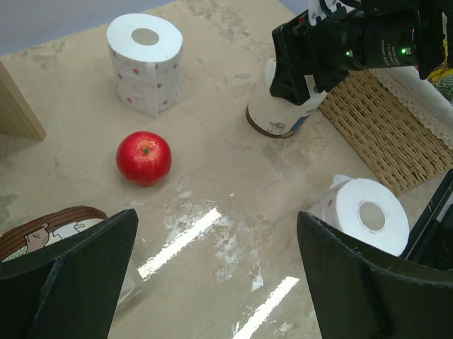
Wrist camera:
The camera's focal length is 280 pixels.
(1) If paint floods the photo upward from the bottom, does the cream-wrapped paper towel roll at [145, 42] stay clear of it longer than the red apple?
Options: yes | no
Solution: yes
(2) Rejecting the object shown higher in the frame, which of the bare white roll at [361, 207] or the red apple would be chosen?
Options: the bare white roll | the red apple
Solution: the bare white roll
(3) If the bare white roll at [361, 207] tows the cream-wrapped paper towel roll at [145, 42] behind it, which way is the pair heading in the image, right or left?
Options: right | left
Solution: right
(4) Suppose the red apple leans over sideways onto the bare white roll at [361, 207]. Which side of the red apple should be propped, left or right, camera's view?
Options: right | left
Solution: right
